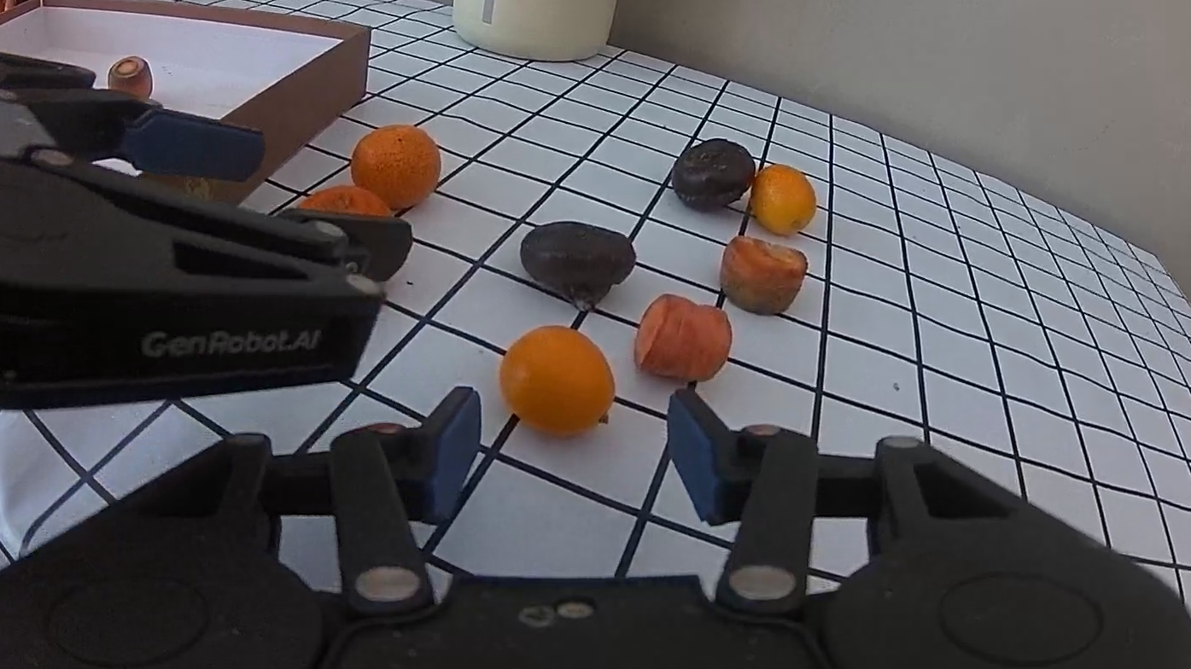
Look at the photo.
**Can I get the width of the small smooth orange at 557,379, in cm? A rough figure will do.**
Roughly 3 centimetres.

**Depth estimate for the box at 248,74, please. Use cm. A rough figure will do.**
Roughly 37 centimetres.

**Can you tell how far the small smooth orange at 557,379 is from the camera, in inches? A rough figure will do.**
Roughly 7 inches.

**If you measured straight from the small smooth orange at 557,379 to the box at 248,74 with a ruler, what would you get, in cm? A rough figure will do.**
Roughly 32 centimetres.

